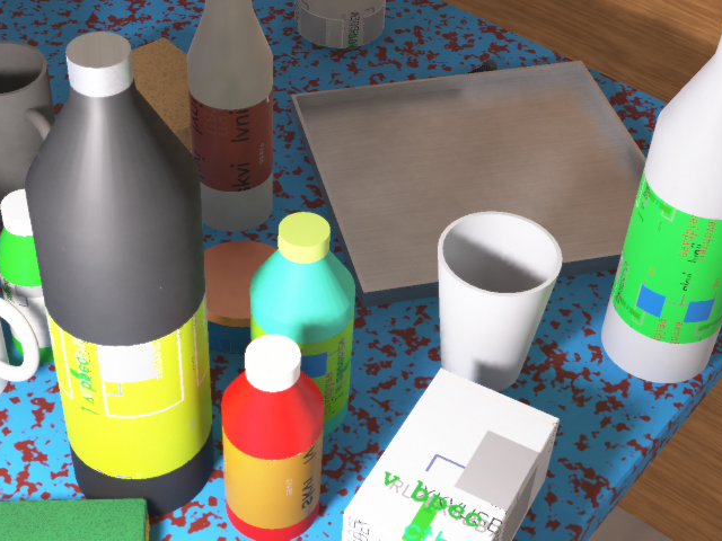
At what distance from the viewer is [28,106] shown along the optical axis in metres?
0.902

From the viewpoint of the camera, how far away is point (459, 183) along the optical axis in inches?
39.80

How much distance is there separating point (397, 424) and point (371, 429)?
1.8 centimetres

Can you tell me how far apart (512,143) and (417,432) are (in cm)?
37.1

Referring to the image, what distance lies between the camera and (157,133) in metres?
0.616

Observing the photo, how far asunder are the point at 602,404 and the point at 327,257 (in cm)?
23.3

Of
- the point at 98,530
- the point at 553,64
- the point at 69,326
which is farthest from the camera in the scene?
the point at 553,64

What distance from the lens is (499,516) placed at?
711 millimetres

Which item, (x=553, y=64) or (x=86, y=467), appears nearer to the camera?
(x=86, y=467)

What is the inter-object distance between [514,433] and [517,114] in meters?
0.399

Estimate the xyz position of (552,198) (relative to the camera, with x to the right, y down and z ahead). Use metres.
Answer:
(0.150, -0.056, 1.003)

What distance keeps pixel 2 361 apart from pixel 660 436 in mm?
435

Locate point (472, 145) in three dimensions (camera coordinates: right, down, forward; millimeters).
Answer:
(91, -102, 1046)

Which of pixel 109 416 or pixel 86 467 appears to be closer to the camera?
pixel 109 416

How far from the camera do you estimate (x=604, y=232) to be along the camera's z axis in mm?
977

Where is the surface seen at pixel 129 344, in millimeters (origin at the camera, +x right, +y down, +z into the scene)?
(-121, 39, 664)

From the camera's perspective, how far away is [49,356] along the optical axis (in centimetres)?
85.5

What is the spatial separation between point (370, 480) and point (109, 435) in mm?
150

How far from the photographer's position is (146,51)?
107.3cm

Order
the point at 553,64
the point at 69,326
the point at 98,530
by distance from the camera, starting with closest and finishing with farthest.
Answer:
the point at 69,326, the point at 98,530, the point at 553,64

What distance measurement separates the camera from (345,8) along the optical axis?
110.4 centimetres

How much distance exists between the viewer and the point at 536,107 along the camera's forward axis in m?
1.088
